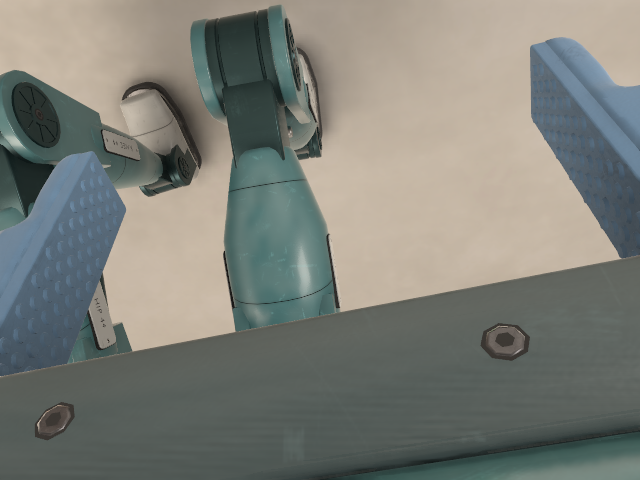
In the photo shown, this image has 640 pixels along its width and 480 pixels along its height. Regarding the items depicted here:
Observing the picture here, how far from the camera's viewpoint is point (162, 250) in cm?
129.3

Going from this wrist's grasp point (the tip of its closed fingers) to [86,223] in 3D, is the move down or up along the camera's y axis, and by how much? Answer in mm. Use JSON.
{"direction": "down", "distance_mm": 23}

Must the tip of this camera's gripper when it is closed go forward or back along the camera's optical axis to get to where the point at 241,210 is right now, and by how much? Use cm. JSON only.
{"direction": "forward", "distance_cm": 43.0}

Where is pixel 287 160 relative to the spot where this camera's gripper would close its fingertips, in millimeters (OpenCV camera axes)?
(-30, -53, 440)

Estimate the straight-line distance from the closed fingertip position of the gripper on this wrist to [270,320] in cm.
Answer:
44.7

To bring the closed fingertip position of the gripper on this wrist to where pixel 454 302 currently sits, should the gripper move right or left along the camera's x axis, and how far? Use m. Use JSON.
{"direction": "right", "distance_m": 0.017}

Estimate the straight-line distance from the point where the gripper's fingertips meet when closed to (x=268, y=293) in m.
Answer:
0.433

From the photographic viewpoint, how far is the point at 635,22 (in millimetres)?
1003

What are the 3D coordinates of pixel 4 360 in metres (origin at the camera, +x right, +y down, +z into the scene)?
(-0.056, 0.021, 0.104)

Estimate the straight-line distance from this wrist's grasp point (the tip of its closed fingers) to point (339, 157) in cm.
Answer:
101.5

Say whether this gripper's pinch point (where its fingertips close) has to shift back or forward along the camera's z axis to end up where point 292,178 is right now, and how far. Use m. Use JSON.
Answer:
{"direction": "forward", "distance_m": 0.436}

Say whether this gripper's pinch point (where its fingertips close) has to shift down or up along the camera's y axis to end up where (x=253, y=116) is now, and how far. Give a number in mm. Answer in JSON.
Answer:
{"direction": "up", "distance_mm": 96}

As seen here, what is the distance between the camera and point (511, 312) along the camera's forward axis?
0.204 feet

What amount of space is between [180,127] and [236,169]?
21.10 inches

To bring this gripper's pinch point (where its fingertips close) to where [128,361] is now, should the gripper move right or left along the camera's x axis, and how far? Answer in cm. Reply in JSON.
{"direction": "left", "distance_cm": 2.1}

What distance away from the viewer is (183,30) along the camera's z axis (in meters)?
0.989

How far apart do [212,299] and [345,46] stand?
68.0 centimetres

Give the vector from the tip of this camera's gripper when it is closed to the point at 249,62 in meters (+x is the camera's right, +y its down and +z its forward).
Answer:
(-0.066, -0.146, 0.421)

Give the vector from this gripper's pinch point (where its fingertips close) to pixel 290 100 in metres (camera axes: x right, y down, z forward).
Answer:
(-0.028, -0.117, 0.452)
